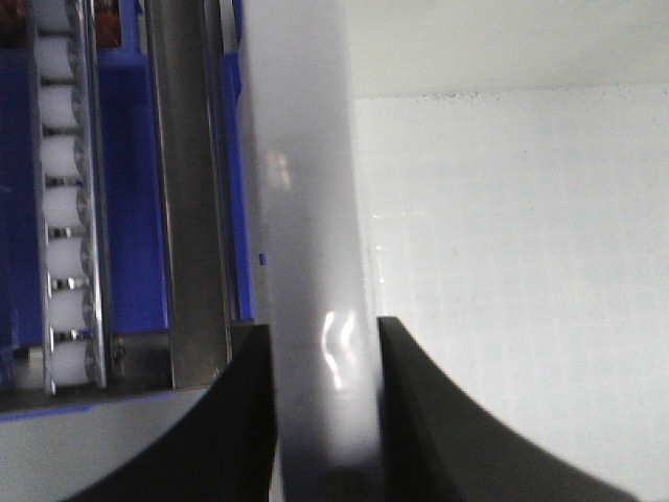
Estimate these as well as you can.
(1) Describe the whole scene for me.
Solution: A long, blurry, pale object runs down the middle of the view, with dark shapes on either side of its lower end. On the left are metal rails and a line of small white rollers over a blue area. Most of the right side is a plain white surface.
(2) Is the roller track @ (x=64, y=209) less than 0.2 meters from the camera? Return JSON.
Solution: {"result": false}
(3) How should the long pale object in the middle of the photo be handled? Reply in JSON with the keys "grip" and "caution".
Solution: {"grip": "hold it gently but firmly near its end", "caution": "move it slowly so it does not knock against anything nearby"}
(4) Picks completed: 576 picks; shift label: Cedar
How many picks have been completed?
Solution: 576 picks have been completed.
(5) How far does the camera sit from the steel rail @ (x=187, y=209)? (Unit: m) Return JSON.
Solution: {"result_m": 0.334}
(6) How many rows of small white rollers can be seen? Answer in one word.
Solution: One
